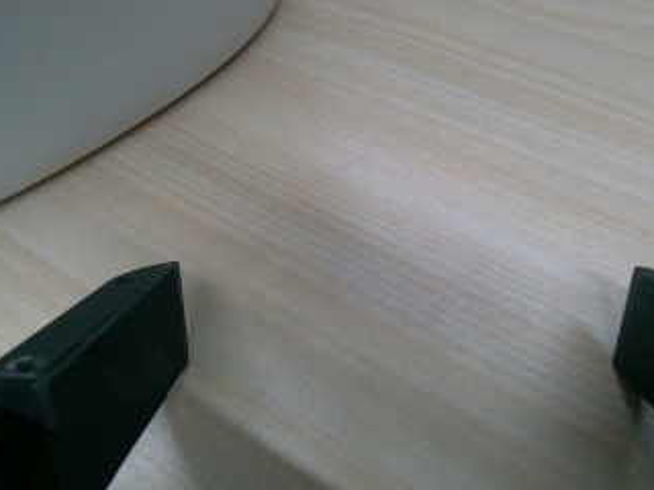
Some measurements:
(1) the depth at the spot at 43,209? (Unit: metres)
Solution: 0.122
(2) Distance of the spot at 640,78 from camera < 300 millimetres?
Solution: Yes.
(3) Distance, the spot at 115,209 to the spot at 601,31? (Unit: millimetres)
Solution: 162
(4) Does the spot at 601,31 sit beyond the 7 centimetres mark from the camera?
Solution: Yes.
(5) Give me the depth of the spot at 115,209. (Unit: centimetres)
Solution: 12.1
